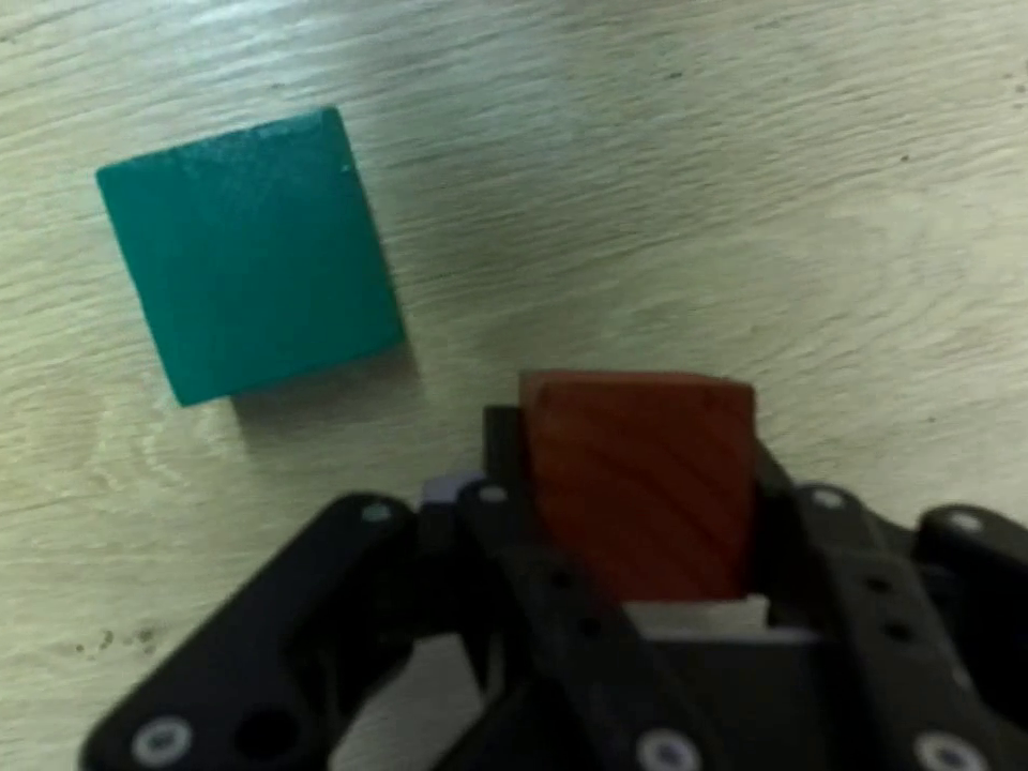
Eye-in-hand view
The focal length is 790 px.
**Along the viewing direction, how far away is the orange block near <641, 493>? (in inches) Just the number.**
5.4

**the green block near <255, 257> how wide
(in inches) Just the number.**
1.9

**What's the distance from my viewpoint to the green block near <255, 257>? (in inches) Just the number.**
6.2

